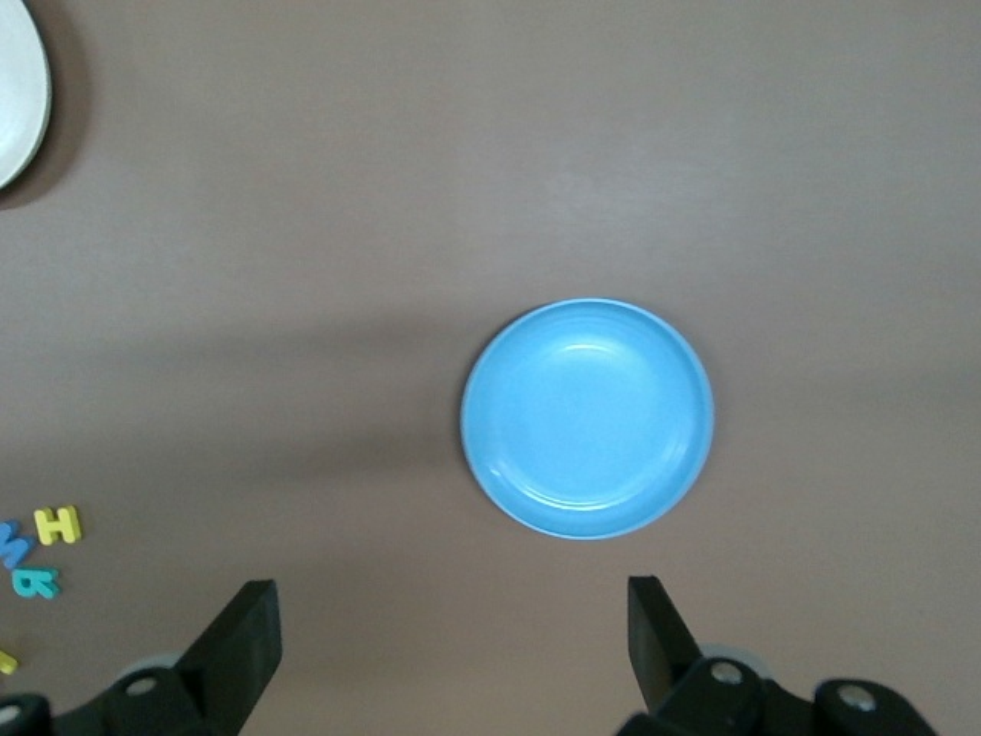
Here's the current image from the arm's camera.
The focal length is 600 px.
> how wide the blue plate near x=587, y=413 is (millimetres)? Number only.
199
